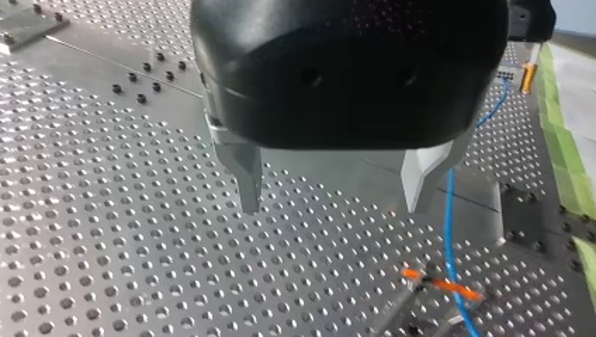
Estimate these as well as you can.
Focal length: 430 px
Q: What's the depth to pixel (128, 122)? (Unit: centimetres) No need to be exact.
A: The camera is separated from pixel (128, 122) by 44 cm.
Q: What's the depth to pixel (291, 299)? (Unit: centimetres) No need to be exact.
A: The camera is separated from pixel (291, 299) by 34 cm.
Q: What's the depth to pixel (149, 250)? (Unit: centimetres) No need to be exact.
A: The camera is separated from pixel (149, 250) by 34 cm.
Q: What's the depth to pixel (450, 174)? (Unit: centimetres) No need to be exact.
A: The camera is separated from pixel (450, 174) by 51 cm.
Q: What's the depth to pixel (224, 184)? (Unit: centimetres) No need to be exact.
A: The camera is separated from pixel (224, 184) by 41 cm.
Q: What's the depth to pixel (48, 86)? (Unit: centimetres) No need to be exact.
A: The camera is separated from pixel (48, 86) by 45 cm.
